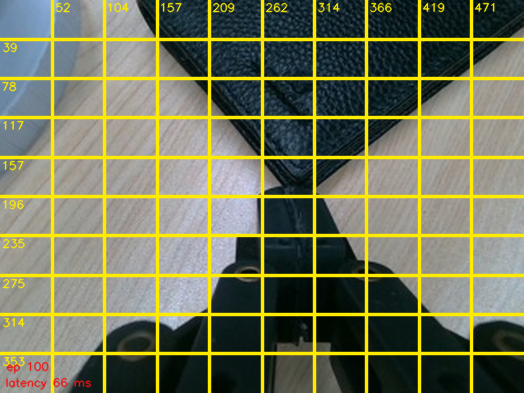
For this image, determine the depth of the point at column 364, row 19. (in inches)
4.9 inches.
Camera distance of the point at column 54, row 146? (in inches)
4.9 inches.
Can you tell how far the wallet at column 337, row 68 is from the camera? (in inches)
4.6 inches.
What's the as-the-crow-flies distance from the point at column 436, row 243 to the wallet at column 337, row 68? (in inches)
2.5 inches.
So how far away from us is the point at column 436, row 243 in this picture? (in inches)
4.5 inches.
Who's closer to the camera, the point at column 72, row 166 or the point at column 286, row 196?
The point at column 286, row 196.
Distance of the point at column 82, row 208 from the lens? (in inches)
4.7 inches.
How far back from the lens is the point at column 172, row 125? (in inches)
5.0 inches.
